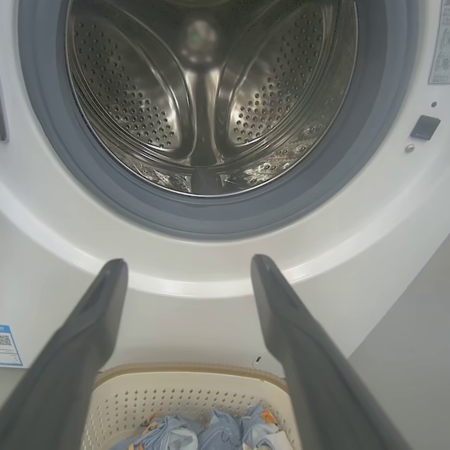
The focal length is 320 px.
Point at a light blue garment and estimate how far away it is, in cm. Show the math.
Pixel: (222, 426)
Edge pixels: (205, 429), (240, 429)
Apparent size = 240 - 205 = 35 px
Physical size ≈ 4.5 cm
Depth = focal length * physical size / apparent size = 320 * 4.5 / 35 = 41.1 cm
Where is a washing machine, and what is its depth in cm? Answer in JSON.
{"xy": [51, 126], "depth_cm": 28.2}
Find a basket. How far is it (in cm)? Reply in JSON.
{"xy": [141, 392], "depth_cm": 41.8}
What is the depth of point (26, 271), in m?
0.36
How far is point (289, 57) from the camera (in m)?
0.55
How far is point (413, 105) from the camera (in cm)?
29.0
